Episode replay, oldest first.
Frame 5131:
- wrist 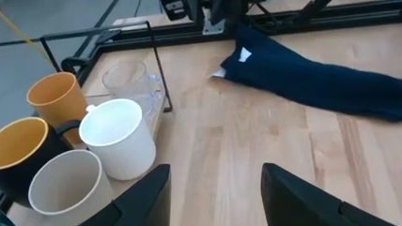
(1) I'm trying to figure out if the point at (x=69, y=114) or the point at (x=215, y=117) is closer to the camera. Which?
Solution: point at (x=69, y=114)
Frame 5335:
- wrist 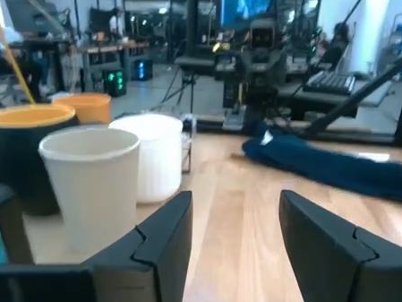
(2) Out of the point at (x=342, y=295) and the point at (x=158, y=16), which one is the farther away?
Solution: point at (x=158, y=16)
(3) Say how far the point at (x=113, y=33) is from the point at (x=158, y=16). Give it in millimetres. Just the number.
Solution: 847
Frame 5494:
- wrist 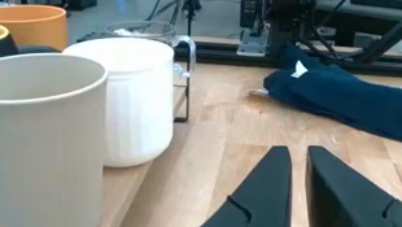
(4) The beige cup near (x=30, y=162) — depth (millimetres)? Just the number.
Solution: 239
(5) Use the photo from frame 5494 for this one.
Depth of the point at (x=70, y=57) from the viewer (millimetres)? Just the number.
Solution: 286
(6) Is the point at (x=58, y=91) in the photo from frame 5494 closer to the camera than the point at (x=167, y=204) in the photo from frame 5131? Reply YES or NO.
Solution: NO.
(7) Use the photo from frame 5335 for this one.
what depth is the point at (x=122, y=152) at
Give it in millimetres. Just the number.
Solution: 232
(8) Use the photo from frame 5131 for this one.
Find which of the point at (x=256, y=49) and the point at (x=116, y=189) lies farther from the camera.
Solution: point at (x=256, y=49)
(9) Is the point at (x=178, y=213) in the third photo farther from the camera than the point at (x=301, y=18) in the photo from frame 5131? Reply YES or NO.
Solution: NO.
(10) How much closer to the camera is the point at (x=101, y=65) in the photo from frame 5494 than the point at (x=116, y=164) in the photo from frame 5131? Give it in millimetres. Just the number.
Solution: 130
